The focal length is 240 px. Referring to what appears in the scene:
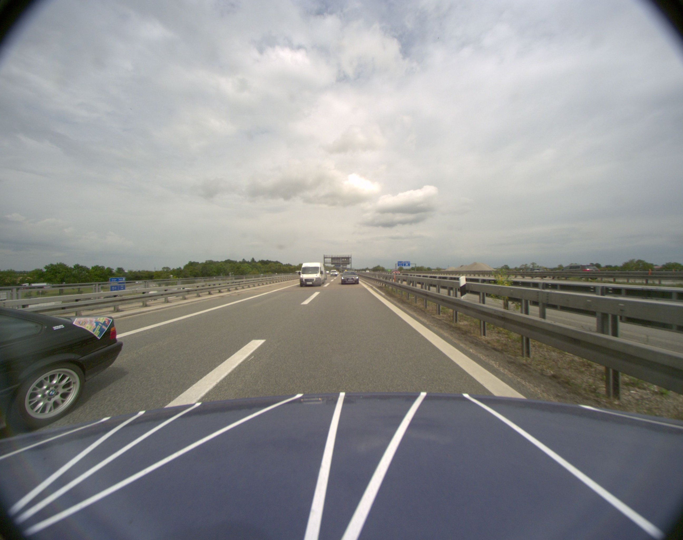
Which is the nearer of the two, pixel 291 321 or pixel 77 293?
pixel 291 321

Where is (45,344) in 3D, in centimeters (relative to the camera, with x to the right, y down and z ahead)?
(-327, 79, 264)

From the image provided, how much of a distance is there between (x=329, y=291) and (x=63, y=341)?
1577 centimetres

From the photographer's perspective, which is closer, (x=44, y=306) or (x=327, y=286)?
(x=44, y=306)

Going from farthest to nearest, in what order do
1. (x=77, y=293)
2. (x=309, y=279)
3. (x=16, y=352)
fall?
(x=309, y=279) → (x=77, y=293) → (x=16, y=352)

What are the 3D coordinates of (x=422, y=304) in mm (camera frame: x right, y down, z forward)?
(3199, 1290, 9638)

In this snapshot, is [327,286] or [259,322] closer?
[259,322]

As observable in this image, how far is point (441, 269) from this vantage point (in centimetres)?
5210

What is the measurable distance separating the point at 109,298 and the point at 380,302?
35.4 ft

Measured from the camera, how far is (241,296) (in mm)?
16495

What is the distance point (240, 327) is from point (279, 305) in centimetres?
438

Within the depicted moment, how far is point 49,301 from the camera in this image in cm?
744

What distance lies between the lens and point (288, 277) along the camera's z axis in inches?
1459

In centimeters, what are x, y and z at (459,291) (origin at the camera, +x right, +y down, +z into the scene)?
(277, 44, 570)

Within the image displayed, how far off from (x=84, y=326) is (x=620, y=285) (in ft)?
84.5

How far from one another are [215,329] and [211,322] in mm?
1182

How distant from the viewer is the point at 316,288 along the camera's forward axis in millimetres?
21216

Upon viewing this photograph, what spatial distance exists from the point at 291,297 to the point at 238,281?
744cm

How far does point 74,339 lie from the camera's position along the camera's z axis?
2907 millimetres

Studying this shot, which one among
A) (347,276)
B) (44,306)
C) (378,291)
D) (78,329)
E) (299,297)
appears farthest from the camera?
(347,276)

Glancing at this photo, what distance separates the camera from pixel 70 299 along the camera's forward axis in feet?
25.8

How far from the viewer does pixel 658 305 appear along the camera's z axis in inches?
147

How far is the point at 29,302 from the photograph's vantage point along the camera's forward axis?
7680 mm
